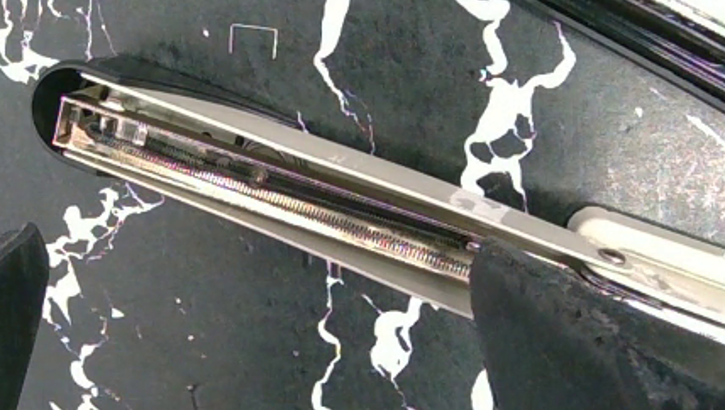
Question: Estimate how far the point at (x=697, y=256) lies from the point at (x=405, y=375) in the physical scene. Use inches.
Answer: 3.2

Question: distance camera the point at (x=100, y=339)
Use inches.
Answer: 9.0

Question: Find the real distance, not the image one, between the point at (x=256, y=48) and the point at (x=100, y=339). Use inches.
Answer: 4.2

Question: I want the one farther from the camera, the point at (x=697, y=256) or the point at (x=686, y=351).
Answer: point at (x=697, y=256)

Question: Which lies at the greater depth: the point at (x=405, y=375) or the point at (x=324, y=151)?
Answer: point at (x=405, y=375)

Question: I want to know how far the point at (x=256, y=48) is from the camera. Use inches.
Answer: 7.5

